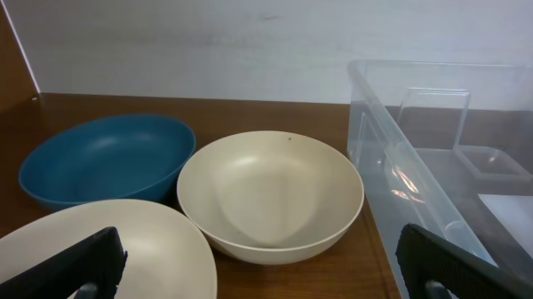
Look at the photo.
how far r the fingers from the blue plate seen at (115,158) -> Roughly 397 mm
How far are the fingers' ends from the white bowl seen at (272,186)? -> Roughly 280 mm
